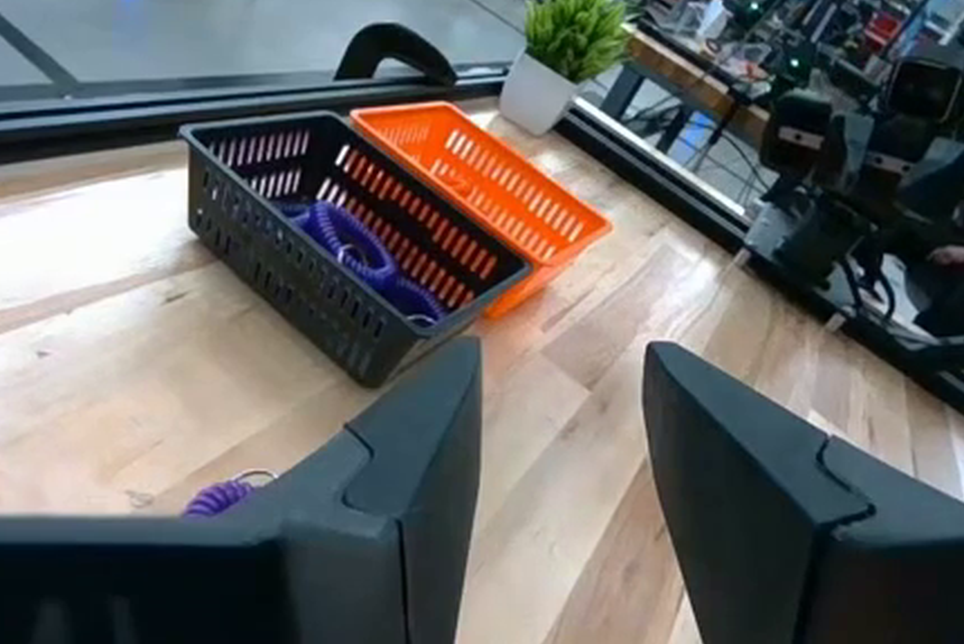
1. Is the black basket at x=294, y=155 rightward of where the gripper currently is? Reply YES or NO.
NO.
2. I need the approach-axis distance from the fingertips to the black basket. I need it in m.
0.308 m.
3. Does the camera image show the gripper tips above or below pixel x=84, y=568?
Above.
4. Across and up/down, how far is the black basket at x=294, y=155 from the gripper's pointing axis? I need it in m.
Left by 0.135 m, down by 0.034 m.
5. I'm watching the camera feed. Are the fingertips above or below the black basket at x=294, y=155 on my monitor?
Below.
